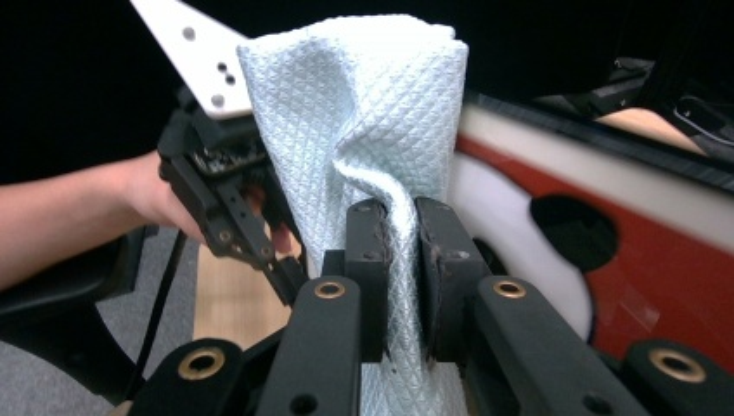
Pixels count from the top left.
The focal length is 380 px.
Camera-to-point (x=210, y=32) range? 185 millimetres
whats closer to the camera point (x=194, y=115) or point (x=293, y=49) point (x=293, y=49)
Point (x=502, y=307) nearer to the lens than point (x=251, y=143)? yes
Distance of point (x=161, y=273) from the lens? 1231 millimetres
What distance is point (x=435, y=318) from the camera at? 78 millimetres
